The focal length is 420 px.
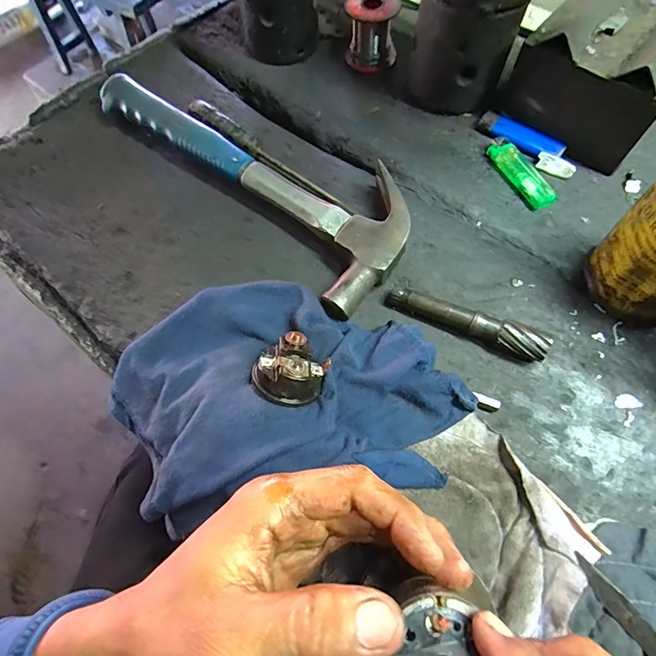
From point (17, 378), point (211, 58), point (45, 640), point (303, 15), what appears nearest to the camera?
point (45, 640)

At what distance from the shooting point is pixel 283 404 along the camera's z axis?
0.270m

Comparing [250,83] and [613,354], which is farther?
[250,83]

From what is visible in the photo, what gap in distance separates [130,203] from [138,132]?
0.261 feet

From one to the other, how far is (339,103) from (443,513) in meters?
0.388

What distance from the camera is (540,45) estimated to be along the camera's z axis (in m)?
0.338

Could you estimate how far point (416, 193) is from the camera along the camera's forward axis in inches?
14.86

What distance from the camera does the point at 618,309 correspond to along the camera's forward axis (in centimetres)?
31.0

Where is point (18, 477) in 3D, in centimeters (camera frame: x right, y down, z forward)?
(-79.4, 38.3, 106.9)

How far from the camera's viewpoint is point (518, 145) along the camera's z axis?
385mm

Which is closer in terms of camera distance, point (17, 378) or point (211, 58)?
point (211, 58)

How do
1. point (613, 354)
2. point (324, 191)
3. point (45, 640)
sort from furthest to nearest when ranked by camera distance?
point (324, 191) > point (613, 354) > point (45, 640)

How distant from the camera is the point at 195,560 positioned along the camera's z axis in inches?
7.00

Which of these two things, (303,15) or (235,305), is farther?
(303,15)

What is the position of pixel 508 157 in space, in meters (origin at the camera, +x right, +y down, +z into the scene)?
(0.162, -0.152, 0.372)

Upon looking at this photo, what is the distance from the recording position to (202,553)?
0.583ft

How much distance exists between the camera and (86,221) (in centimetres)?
38.2

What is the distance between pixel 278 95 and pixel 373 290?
26.1cm

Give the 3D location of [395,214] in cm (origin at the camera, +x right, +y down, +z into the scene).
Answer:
(5.4, -9.1, 33.4)

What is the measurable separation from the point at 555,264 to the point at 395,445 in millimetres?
203

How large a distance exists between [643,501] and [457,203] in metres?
0.258

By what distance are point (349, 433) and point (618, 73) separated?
0.339 meters

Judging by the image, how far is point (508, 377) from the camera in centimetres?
30.2
